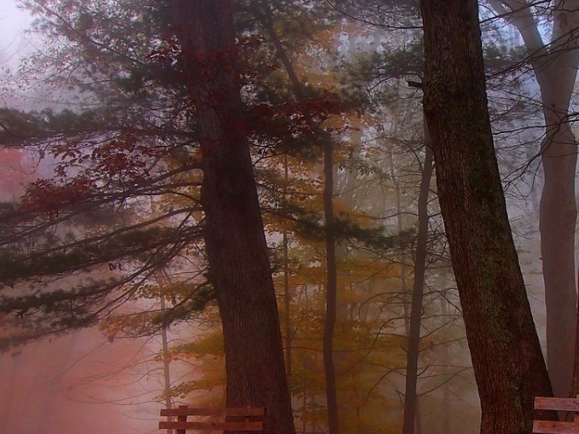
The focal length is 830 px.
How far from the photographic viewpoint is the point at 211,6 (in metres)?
11.0

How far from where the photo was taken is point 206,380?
61.3ft

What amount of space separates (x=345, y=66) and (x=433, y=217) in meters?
5.52

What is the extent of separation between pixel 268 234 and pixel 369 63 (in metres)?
5.44

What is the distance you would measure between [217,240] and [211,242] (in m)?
0.29

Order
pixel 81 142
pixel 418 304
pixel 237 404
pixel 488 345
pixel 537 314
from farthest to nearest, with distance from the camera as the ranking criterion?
pixel 537 314 > pixel 418 304 > pixel 81 142 > pixel 237 404 > pixel 488 345

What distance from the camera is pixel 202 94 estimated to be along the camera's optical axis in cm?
983

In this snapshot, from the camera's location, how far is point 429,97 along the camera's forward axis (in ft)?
24.0

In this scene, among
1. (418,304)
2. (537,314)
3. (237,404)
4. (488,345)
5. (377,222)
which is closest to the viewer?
(488,345)

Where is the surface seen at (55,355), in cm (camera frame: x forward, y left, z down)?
(3168, 829, 509)

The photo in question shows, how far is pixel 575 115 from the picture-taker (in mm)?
7625

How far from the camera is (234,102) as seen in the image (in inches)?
399

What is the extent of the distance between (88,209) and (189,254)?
312 cm

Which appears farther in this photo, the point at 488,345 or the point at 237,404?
the point at 237,404

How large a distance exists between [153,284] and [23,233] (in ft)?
15.1

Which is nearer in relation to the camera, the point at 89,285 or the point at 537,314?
the point at 89,285

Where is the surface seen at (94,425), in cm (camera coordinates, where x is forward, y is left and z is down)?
(4365, 969, 1064)

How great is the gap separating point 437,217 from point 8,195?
47.3 ft

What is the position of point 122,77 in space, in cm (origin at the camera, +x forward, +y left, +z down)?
(1237, 225, -192)

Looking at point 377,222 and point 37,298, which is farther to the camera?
point 377,222

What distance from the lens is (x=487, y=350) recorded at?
6.83 meters

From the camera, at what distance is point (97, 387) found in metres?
42.1

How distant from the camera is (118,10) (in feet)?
43.2
